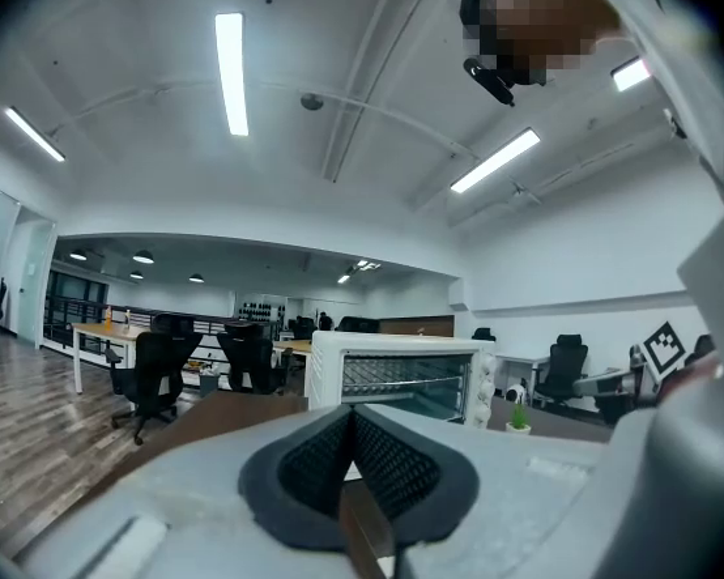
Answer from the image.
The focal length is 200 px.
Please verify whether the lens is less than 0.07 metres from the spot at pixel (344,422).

no

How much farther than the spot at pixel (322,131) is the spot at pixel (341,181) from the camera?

0.8 metres

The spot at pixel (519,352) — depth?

2.5 metres

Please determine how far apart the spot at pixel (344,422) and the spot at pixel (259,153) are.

3.5 metres

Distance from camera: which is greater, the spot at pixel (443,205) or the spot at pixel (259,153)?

the spot at pixel (443,205)

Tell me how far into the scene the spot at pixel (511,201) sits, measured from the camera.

2.5 metres

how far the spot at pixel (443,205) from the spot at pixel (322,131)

2.3 metres

